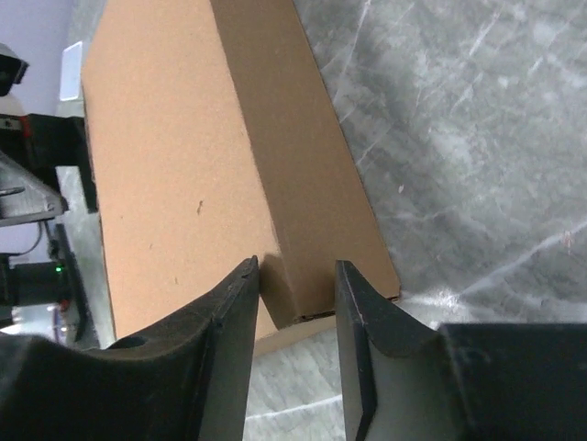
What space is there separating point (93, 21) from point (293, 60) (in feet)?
1.53

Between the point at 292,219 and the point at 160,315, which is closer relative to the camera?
the point at 292,219

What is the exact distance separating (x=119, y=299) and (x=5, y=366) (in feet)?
0.81

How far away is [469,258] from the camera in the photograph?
15.1 centimetres

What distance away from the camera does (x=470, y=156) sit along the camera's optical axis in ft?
0.49

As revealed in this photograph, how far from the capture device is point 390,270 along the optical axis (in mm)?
174

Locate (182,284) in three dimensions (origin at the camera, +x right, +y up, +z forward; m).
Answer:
(-0.055, -0.031, 0.200)

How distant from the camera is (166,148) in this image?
219 millimetres

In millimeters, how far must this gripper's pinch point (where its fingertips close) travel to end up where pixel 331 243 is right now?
19

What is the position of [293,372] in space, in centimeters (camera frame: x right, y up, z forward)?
(0.0, -8.7, 23.0)

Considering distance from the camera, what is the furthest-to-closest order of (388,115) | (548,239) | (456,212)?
(388,115)
(456,212)
(548,239)

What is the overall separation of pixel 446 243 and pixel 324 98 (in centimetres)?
9.7

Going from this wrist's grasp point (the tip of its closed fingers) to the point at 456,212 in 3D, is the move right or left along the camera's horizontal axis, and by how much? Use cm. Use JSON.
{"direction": "right", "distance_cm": 6.2}

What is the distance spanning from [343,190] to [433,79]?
6.0 cm

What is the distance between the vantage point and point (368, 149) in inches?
7.42

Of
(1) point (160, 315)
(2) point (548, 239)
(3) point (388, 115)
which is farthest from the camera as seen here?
(1) point (160, 315)

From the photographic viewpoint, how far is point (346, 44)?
19.9 cm

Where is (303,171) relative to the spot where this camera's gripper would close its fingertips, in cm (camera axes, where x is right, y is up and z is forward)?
(0.2, 3.9, 2.0)

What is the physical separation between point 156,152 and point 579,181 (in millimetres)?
201

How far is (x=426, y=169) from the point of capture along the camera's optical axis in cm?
16.5

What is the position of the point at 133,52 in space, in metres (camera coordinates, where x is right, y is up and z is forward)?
(-0.103, 0.108, 0.260)

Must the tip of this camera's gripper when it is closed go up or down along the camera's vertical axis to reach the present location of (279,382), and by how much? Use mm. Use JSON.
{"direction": "down", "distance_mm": 79}

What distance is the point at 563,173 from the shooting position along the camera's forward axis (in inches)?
4.97

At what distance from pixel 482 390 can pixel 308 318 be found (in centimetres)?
11.1

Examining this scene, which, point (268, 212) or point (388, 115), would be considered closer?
point (268, 212)

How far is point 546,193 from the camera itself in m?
0.13

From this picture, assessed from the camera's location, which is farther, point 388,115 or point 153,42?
point 153,42
